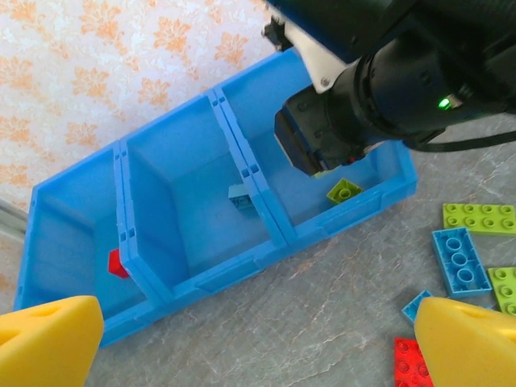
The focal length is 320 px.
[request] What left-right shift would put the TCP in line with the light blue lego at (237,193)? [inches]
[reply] left 1.1 in
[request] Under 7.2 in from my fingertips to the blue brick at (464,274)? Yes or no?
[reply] no
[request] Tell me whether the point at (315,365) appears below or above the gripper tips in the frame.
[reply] below
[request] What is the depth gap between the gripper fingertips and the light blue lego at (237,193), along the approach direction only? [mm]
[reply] about 315 mm
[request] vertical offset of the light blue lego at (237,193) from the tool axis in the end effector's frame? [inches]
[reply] down 4.5 in
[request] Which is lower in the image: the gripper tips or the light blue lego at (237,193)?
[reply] the gripper tips
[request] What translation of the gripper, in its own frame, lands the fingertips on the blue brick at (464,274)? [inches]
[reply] right 7.8 in, down 5.1 in, forward 6.8 in
